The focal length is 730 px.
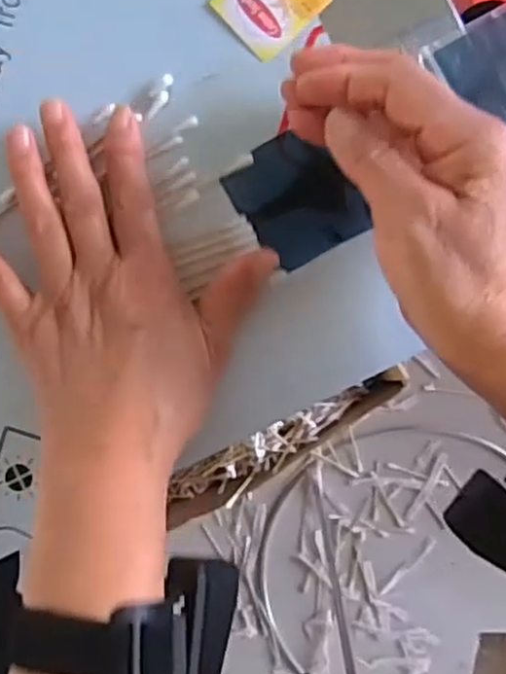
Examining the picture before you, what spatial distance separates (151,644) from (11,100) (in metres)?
0.252

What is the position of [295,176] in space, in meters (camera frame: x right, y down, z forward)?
(0.020, -0.078, 0.344)

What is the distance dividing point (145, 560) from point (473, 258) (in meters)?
0.177

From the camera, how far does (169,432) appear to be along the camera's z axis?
1.054 ft

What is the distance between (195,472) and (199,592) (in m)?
0.504

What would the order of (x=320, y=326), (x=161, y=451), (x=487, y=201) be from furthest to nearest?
1. (x=320, y=326)
2. (x=161, y=451)
3. (x=487, y=201)

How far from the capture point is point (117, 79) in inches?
13.26

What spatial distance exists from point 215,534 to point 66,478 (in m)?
0.578

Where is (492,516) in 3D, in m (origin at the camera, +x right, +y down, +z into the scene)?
(0.096, 0.071, 0.306)

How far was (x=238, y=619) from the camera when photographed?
0.878 m

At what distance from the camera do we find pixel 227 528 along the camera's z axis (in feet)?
2.838

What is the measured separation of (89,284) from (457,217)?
0.165 m

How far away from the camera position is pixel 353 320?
36.3 centimetres

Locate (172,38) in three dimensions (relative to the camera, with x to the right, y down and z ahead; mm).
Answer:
(-38, -143, 332)

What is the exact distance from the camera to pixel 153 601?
1.003 ft

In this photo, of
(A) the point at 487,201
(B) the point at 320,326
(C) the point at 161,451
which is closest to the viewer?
(A) the point at 487,201

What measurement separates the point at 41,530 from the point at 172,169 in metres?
0.172

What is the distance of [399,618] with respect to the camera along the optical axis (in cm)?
86.0

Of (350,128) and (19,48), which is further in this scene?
(19,48)

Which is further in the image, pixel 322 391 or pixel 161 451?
pixel 322 391

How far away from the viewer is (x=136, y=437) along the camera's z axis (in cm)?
31.1

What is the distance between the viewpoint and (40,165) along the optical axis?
0.327 metres

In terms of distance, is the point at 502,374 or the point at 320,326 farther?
the point at 320,326
